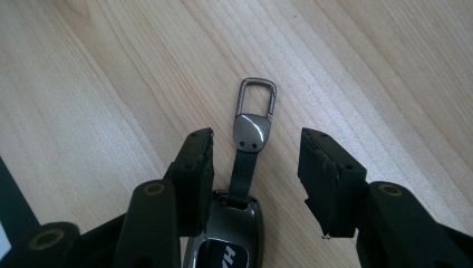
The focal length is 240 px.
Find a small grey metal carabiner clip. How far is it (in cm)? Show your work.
Position in the image: (251, 125)
Endpoints: (248, 151), (260, 79)
Apparent span = sqrt((260 - 248)**2 + (151 - 79)**2) = 73 px
Real span ~ 4.2 cm
Depth = focal length * real span / apparent span = 240 * 4.2 / 73 = 13.8 cm
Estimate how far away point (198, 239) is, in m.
0.126
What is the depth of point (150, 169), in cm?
14.8
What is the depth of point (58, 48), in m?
0.156
